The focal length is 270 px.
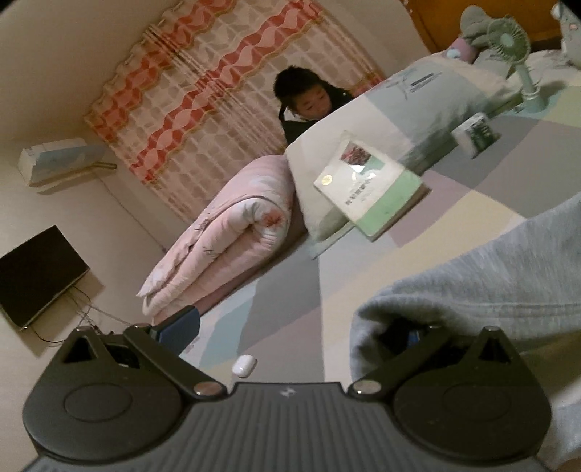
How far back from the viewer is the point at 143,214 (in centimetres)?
240.7

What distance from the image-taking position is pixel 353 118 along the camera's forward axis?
62.8 centimetres

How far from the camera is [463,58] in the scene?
24.31 inches

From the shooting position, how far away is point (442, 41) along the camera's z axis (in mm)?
936

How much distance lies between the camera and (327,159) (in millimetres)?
662

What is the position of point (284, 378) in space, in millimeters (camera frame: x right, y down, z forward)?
(-4, 212, 394)

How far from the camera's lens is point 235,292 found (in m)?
0.937

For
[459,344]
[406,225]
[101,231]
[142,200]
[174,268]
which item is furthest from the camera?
[142,200]

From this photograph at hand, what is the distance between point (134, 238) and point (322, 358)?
2262mm

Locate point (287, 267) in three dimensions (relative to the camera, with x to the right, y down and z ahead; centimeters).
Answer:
(-0.2, 6.1, 75.5)

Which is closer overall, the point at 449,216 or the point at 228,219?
the point at 449,216

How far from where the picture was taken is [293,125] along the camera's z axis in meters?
1.108

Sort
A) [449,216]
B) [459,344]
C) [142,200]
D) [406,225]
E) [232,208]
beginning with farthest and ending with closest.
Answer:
[142,200]
[232,208]
[406,225]
[449,216]
[459,344]

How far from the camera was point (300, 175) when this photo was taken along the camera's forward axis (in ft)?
2.471

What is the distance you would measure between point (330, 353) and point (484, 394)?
347 mm

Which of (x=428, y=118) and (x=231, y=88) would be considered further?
(x=231, y=88)

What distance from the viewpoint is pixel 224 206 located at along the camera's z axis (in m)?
0.817

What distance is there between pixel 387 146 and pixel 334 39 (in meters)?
1.931

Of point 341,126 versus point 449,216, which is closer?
point 449,216

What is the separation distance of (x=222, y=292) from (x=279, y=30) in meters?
2.154

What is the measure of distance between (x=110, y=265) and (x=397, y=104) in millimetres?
2061

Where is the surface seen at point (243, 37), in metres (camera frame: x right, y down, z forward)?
(-0.376, -1.786, 1.796)

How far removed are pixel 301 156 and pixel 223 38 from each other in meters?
1.952
